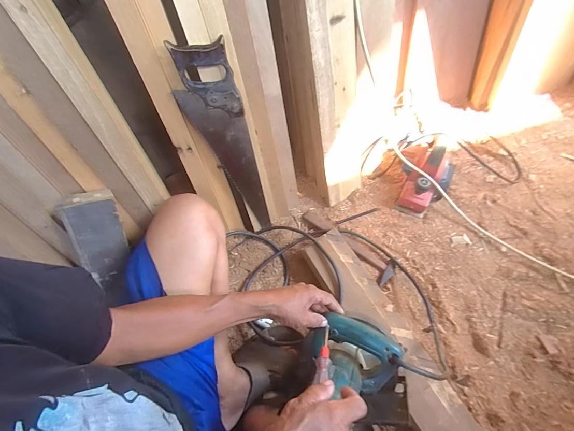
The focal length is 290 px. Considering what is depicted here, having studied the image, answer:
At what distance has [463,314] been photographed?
2.362ft

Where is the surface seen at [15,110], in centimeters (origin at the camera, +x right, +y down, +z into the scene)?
(-38.1, -14.7, 40.9)

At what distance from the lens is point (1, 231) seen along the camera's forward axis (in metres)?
0.468

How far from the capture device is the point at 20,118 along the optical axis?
0.417 meters

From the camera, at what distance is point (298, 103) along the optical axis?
34.50 inches

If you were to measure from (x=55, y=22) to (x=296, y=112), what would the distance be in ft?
2.019

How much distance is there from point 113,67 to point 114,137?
35.1 centimetres

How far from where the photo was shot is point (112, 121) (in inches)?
18.20

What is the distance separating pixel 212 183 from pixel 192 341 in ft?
1.141

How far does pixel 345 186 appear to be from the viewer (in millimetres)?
843

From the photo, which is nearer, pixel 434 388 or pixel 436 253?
pixel 434 388

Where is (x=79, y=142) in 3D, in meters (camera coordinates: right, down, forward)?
(-0.330, -0.116, 0.463)

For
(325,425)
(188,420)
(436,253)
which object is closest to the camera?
(325,425)

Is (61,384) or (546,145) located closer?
(61,384)

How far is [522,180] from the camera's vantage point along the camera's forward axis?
34.48 inches

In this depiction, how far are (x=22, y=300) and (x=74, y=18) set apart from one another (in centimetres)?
67.0

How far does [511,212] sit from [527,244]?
9.9 cm

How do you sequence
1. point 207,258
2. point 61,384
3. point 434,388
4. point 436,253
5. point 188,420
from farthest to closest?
point 436,253 → point 434,388 → point 207,258 → point 188,420 → point 61,384

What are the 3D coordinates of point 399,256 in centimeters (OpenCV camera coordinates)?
(30.4, 11.2, 79.1)

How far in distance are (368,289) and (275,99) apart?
485mm

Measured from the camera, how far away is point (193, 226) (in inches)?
20.36

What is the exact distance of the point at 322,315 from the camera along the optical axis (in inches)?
21.24

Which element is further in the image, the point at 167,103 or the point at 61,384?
the point at 167,103
